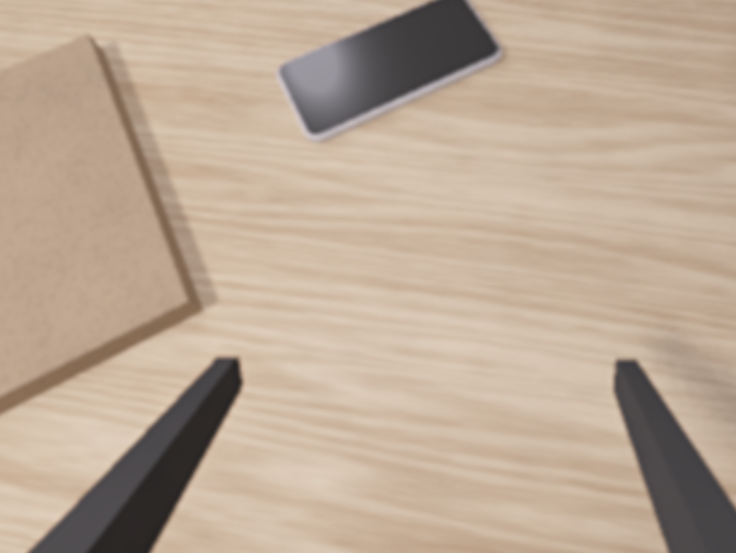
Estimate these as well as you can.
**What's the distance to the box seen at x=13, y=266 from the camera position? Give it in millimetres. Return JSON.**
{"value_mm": 388}

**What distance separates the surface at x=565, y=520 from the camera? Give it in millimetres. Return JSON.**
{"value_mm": 301}

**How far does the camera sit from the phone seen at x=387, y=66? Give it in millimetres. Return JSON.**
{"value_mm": 406}

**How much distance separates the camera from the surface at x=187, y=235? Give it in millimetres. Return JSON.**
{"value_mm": 399}

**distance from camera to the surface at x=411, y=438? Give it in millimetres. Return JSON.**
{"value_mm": 330}

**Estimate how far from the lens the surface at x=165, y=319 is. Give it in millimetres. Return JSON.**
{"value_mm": 367}

